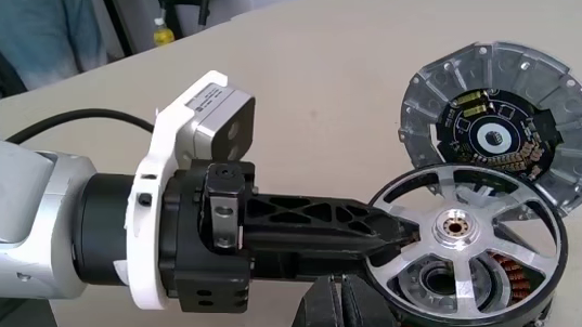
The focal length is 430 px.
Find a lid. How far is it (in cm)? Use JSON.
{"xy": [500, 106], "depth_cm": 18.2}
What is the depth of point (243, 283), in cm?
15.8
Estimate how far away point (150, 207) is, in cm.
15.6
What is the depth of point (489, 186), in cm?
20.0
